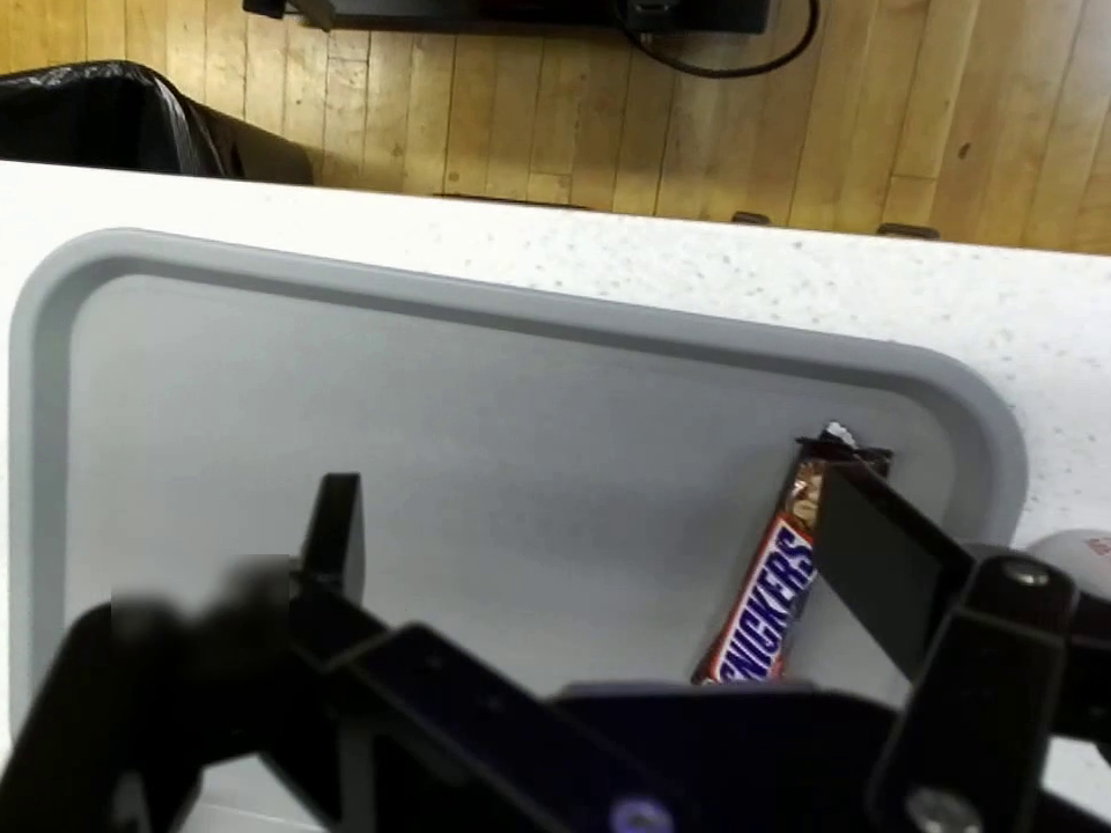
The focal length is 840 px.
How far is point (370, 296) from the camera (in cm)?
34.8
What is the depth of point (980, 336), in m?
0.325
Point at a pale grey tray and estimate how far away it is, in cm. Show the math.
Location: (565, 429)
Endpoints: (11, 481), (1014, 420)
Apparent span = √((1014 - 11)² + (481 - 420)²) = 1005 px
Actual span ≈ 41.2 cm
Depth = focal length × actual span / apparent span = 840 × 41.2 / 1005 = 34.4 cm
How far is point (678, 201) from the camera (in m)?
1.156
